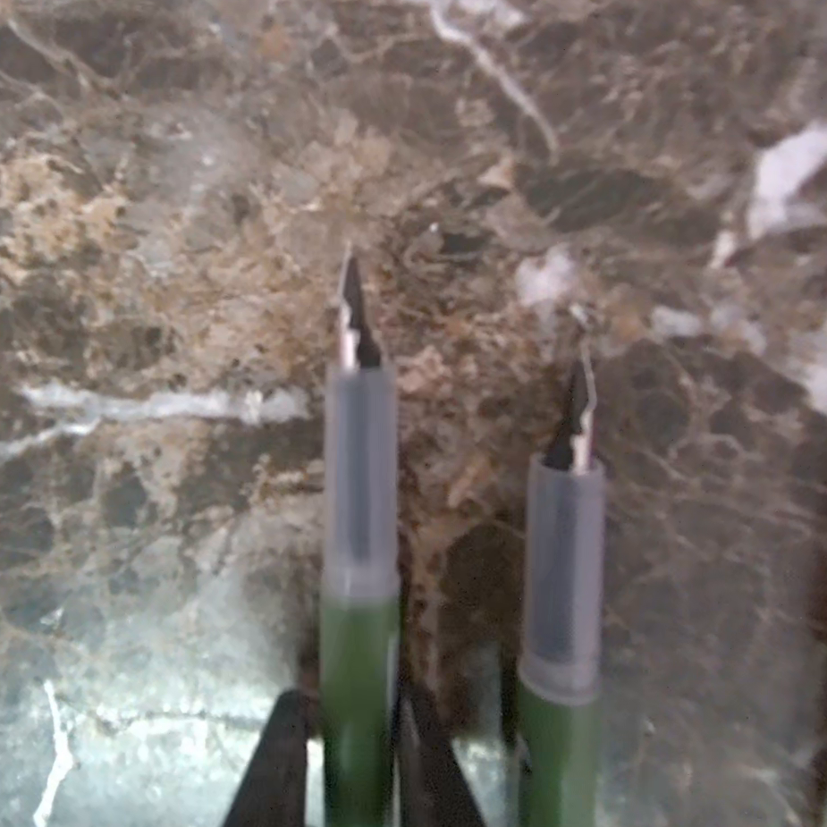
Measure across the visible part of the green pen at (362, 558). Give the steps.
True span ≈ 1.0 cm
Opposite edges: (324, 558), (396, 558)
Span in the image = 396 − 324 = 72 px
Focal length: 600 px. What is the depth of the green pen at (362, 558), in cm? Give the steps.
Depth = focal length × true span / span in the image = 600 × 1.0 / 72 = 8.3 cm
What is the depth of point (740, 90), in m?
0.085
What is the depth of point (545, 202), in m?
0.089
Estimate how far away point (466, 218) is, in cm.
9.1
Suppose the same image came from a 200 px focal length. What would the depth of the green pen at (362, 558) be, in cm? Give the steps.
Depth = focal length × true span / span in the image = 200 × 1.0 / 72 = 2.8 cm
